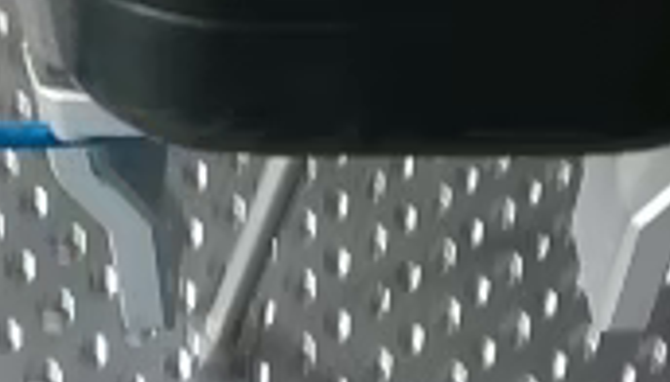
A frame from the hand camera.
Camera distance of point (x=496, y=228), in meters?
Around 0.337 meters.
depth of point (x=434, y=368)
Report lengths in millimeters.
I'd estimate 299 millimeters.
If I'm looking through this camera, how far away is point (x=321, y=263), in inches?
Maybe 12.2 inches.
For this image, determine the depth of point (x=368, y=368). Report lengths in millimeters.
Looks like 292 millimeters.
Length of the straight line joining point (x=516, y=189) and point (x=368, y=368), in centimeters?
Somewhere around 8.5 centimeters.
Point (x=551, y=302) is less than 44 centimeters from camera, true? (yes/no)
Yes.
